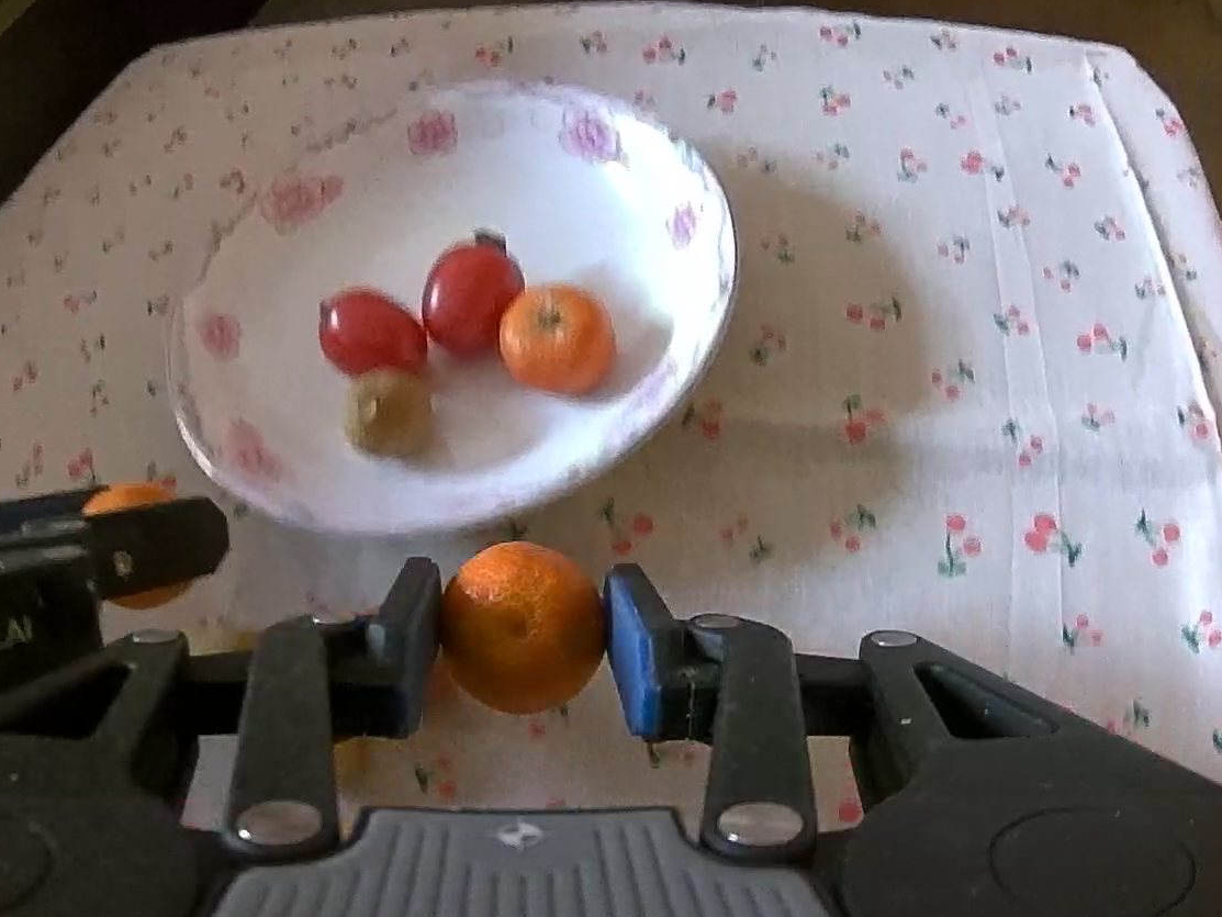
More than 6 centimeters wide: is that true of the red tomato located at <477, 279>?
No
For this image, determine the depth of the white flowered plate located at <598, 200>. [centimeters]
About 28.6 centimeters
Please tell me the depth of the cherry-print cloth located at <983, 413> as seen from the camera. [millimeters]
About 221 millimeters
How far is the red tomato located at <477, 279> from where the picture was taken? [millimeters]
About 251 millimeters
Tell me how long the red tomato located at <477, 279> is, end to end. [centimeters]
About 4.0 centimeters
